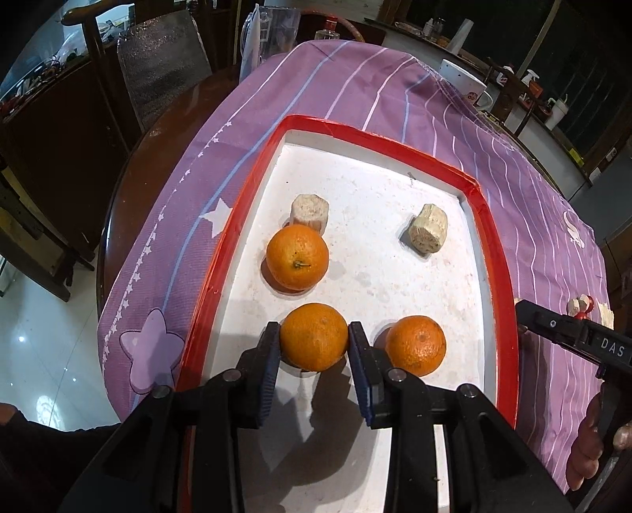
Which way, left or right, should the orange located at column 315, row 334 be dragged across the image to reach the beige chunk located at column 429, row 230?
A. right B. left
A.
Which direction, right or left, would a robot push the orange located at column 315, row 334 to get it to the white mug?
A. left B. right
B.
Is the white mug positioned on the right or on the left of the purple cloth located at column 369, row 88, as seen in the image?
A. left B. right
B.
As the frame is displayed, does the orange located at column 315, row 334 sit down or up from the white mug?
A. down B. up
A.
